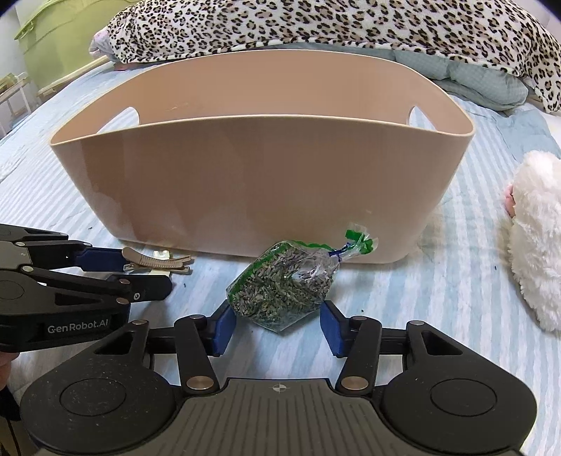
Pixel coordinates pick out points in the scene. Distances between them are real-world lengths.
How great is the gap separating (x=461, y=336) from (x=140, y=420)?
0.198 m

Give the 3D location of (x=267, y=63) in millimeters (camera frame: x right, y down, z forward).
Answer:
(-13, -200, 235)

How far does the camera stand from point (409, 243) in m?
0.162

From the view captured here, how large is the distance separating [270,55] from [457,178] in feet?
0.834

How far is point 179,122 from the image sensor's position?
0.099 meters

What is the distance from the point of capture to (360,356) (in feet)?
0.229

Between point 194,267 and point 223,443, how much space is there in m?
0.165

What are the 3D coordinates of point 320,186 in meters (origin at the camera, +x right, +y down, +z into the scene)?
(0.020, -0.029, 0.124)

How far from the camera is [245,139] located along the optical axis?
10.5cm

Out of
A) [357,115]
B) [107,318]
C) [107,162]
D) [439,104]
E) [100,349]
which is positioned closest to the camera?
[100,349]

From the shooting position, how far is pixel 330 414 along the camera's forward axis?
4.8 cm

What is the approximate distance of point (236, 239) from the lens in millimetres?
169

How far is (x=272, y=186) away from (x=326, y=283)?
0.179ft

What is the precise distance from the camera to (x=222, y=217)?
0.152 metres

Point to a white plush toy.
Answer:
[536, 241]

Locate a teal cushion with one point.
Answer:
(483, 81)

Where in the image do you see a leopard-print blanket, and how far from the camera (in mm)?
(315, 25), 438 mm

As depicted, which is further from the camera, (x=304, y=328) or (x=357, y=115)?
(x=357, y=115)

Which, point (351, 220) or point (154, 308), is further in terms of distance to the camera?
point (154, 308)

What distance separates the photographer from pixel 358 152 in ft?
0.346
